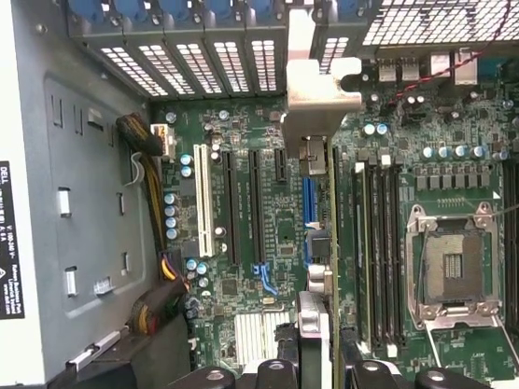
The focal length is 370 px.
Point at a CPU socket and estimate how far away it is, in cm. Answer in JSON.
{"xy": [454, 265], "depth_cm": 29.8}
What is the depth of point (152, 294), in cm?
23.0
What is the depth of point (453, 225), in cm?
29.7
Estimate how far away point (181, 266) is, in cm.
28.2
